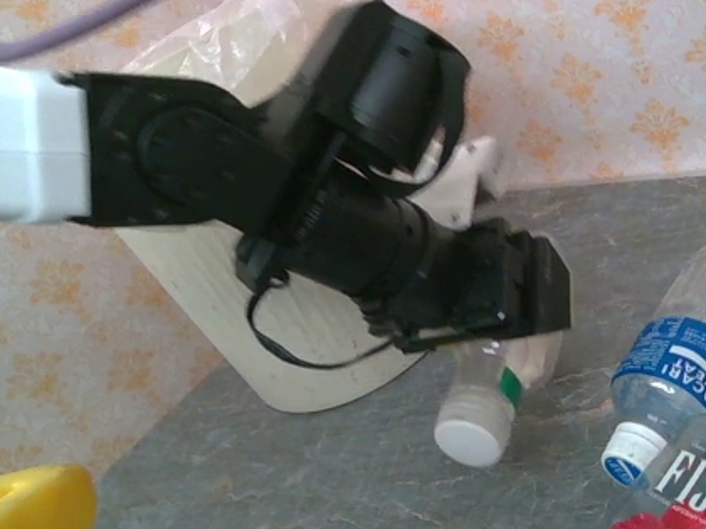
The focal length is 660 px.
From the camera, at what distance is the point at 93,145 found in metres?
0.25

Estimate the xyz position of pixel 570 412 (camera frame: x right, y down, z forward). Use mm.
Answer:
(141, 96, 415)

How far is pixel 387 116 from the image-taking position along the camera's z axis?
276mm

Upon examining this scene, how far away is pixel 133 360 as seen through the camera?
0.75m

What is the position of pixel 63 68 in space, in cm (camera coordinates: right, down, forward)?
(-29.5, -20.2, 70.0)

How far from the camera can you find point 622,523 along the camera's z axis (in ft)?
0.91

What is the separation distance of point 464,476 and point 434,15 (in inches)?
19.84

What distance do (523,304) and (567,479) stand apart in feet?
0.38

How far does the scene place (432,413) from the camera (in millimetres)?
485

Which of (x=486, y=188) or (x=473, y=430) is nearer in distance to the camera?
(x=473, y=430)

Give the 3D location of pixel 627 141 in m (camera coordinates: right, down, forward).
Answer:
(0.281, -0.126, 0.644)

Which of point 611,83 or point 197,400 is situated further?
point 197,400

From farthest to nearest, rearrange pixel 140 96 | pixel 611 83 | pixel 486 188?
pixel 611 83 → pixel 486 188 → pixel 140 96

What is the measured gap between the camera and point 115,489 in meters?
0.62

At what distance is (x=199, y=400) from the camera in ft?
2.24

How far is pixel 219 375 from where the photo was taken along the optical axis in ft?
2.32

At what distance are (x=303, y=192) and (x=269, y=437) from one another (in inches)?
13.30

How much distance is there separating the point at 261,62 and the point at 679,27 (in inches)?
14.76

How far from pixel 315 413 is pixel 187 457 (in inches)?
5.16

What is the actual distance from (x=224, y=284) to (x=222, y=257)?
0.96 inches

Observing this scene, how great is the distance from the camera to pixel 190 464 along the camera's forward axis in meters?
0.59

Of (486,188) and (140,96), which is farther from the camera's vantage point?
(486,188)

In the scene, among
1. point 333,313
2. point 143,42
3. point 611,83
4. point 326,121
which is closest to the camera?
point 326,121
